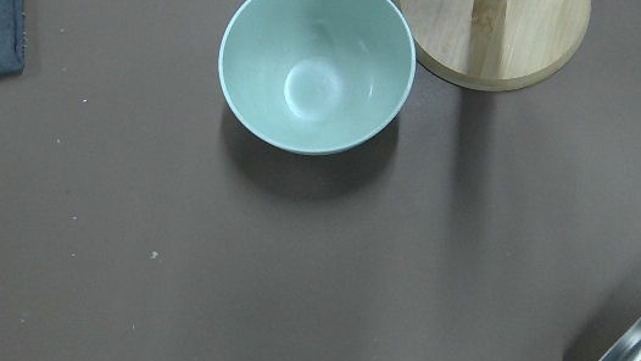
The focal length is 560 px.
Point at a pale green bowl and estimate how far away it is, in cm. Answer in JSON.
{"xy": [317, 57], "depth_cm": 42.8}
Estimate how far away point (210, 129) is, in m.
0.432
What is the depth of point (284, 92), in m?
0.423
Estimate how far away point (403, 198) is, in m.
0.410
